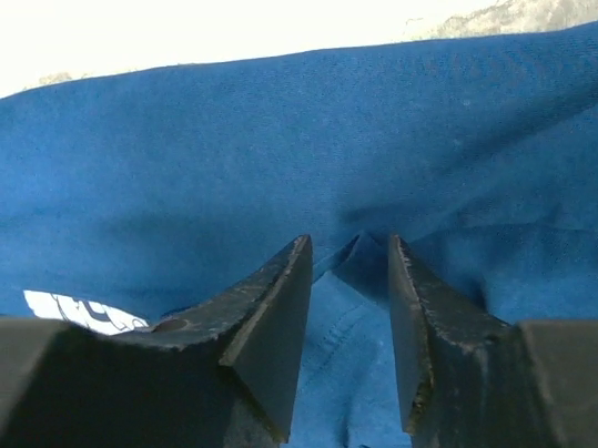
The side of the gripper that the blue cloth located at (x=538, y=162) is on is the right.
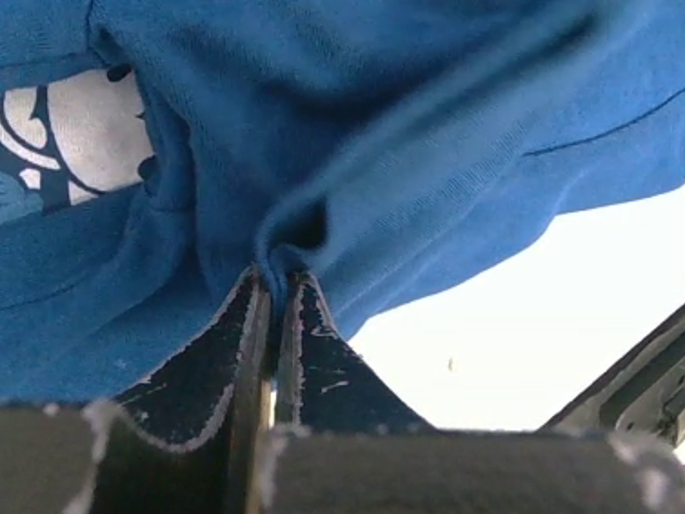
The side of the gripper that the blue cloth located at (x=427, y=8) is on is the right.
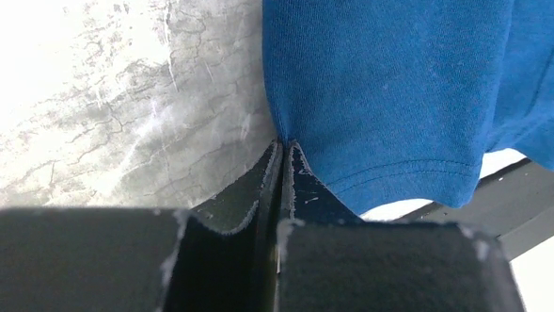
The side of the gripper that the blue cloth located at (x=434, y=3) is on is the right.
